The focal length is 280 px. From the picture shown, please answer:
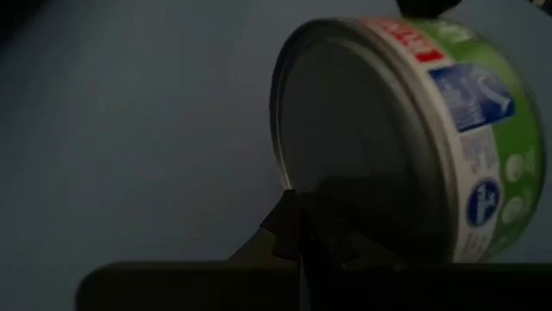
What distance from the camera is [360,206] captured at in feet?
0.252

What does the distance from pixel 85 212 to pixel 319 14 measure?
26.4cm

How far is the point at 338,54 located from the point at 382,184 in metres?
0.033

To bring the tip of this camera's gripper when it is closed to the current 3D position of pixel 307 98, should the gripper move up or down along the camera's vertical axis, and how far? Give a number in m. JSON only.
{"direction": "up", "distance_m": 0.038}

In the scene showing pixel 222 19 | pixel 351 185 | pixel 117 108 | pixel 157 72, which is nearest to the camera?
pixel 351 185

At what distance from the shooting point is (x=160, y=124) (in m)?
0.161

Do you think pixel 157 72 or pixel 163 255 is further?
pixel 157 72

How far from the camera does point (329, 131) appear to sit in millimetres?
81

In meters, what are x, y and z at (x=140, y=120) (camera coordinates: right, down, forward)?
(-0.080, -0.022, 0.163)

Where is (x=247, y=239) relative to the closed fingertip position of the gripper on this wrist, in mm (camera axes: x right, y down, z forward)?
(-22, 13, 0)

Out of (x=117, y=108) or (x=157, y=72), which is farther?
(x=157, y=72)

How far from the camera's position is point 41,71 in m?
0.187

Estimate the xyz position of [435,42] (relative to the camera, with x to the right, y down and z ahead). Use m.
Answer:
(0.033, -0.024, 0.058)

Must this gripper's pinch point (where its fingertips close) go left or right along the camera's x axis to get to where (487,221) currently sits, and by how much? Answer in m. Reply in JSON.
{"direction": "right", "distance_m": 0.033}

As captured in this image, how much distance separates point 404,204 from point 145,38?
0.239 m

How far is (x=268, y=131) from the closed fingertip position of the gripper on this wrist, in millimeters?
66

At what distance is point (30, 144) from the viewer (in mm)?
145

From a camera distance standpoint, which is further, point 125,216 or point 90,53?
point 90,53

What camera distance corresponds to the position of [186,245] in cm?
10.6

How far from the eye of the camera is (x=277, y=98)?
0.110 m

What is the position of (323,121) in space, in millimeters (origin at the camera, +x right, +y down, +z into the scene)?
(14, -11, 83)

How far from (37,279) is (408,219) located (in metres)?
0.129

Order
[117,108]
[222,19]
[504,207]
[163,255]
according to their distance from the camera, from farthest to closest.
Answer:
[222,19] > [117,108] > [163,255] > [504,207]

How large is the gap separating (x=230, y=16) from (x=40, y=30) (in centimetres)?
15.5

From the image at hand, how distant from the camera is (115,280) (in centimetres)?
3.5

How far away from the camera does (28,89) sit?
174 millimetres

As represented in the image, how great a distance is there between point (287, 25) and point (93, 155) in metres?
0.198
